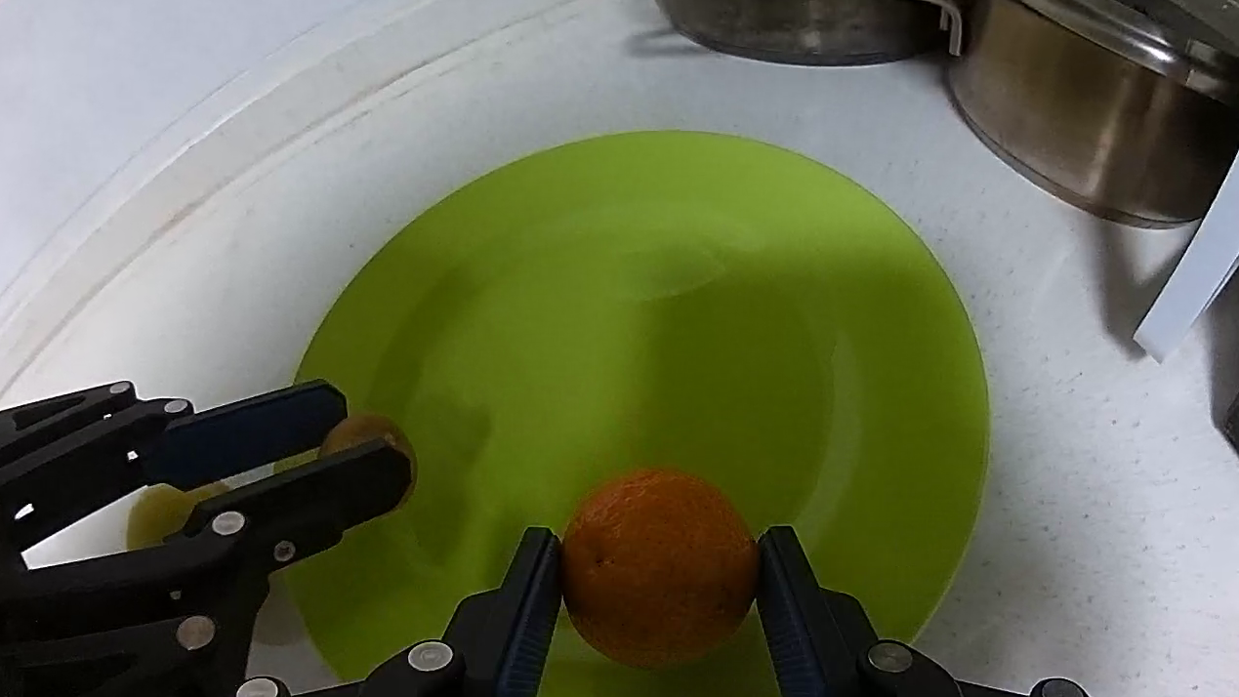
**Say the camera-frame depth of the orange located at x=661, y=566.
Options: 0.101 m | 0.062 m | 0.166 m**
0.101 m

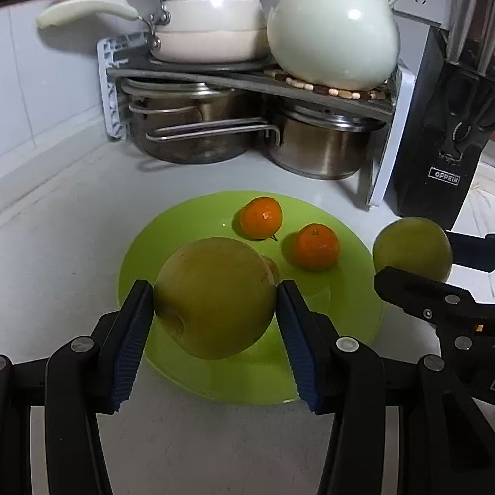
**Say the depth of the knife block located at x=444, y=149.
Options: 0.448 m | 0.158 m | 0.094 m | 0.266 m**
0.266 m

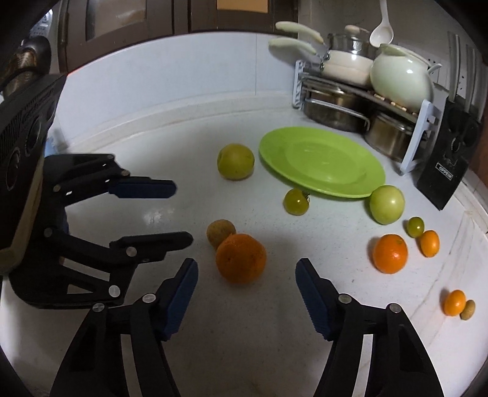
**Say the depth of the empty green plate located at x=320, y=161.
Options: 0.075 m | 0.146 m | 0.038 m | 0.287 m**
0.287 m

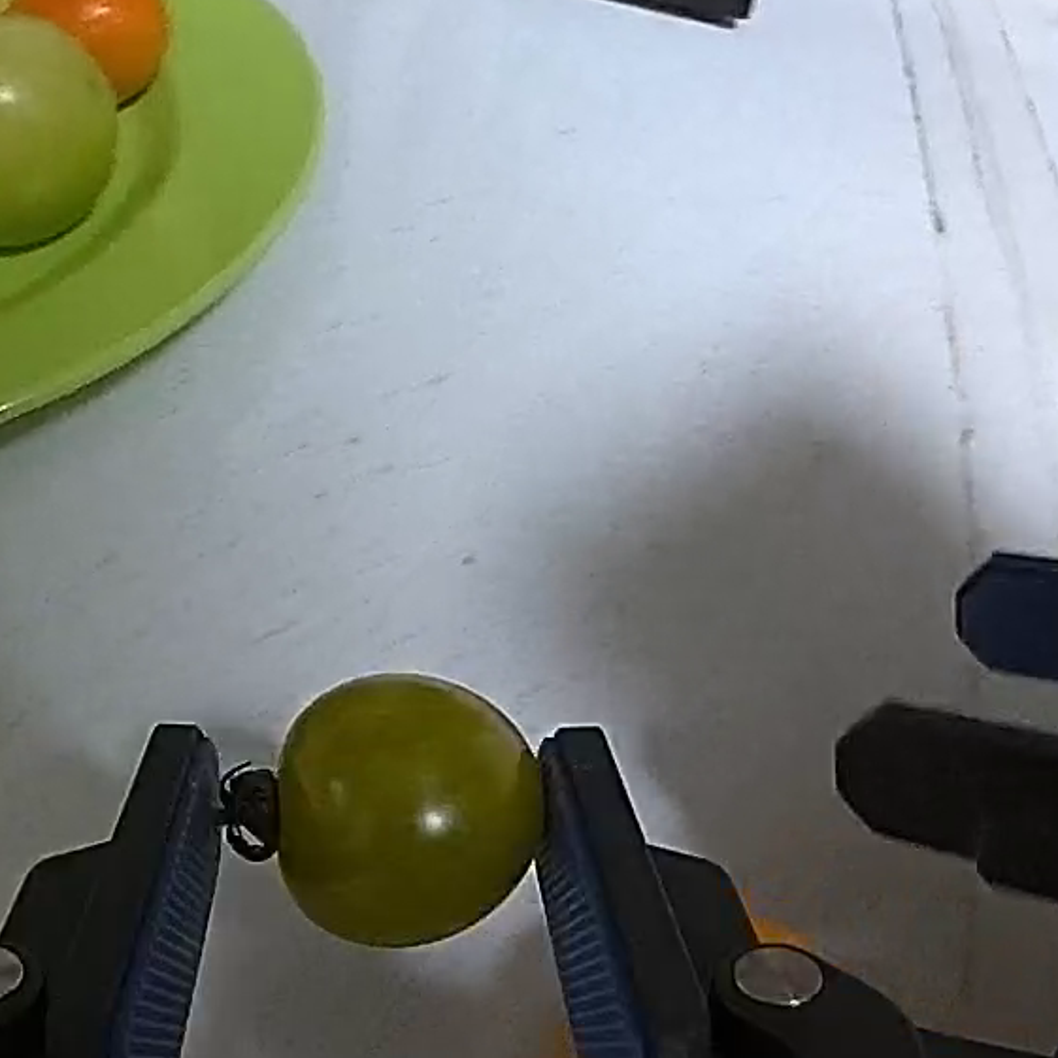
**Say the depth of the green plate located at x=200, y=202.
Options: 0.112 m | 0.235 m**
0.235 m

